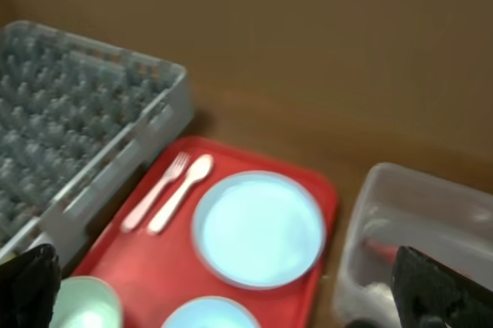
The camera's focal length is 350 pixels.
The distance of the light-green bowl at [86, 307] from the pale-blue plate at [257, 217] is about 25.7 cm.
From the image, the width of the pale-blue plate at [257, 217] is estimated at 18.3 cm.
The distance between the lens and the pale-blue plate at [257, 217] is 52.0 cm.
